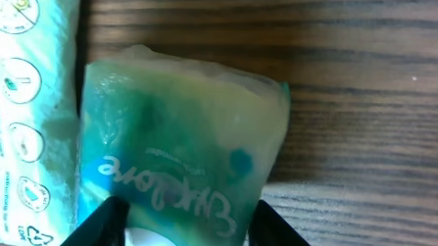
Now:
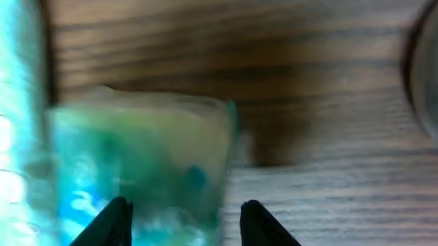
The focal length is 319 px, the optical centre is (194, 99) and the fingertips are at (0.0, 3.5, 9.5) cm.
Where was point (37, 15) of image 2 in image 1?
out of view
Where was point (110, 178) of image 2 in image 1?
[143, 148]
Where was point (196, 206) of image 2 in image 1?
[234, 194]
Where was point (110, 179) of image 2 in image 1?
[143, 149]
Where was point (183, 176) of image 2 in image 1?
[226, 159]
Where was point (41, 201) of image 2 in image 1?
[56, 163]
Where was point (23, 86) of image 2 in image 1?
[55, 32]
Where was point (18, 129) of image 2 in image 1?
[42, 81]
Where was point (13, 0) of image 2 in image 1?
out of view
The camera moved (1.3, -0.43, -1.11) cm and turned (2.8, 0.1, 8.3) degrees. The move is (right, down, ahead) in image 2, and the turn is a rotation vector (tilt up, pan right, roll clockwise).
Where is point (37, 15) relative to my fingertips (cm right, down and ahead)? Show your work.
In image 1: out of view, so can't triangulate
Depth ~ 10.3 cm
Right of the camera = (x - centre x) * depth / focal length = (37 - 194) * 10.3 / 319 = -5.1 cm
Down from the camera = (y - centre y) * depth / focal length = (15 - 99) * 10.3 / 319 = -2.7 cm
Offset = (right, down, depth) - fingertips = (-5.1, -2.7, 10.3) - (0.0, 3.5, 9.5) = (-5.1, -6.2, 0.8) cm
Between the fingers? no
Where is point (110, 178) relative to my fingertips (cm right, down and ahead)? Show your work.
In image 1: (143, 148)
Lens distortion: small
Corrected for the turn = (143, 148) rotated by (-2.8, -0.1, -8.3) degrees = (151, 171)
Shift in x = 151 - 110 = 41 px
Pixels from centre = 151 - 194 = -43 px
Depth = (focal length * move right - pixels from centre * move ahead) / shift = (319 * 1.3 - (-43) * (-1.11)) / 41 = (414.7 - 47.73) / 41 = 366.97 / 41 = 9.0 cm
Right of the camera = (x - centre x) * depth / focal length = (110 - 194) * 9.0 / 319 = -2.4 cm
Down from the camera = (y - centre y) * depth / focal length = (178 - 99) * 9.0 / 319 = 2.2 cm
Offset = (right, down, depth) - fingertips = (-2.4, 2.2, 9.0) - (0.0, 3.5, 9.5) = (-2.4, -1.3, -0.5) cm
Between the fingers? maybe
